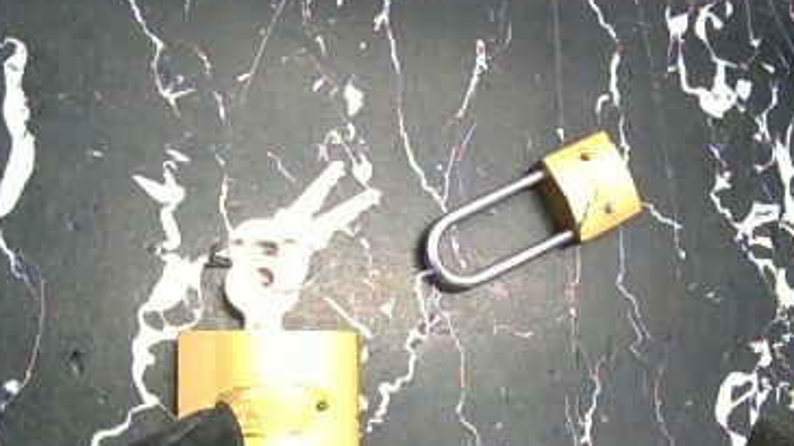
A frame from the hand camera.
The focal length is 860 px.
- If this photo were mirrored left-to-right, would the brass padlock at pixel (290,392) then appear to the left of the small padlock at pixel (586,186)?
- no
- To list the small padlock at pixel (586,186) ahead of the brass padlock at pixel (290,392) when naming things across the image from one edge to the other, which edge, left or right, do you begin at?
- right
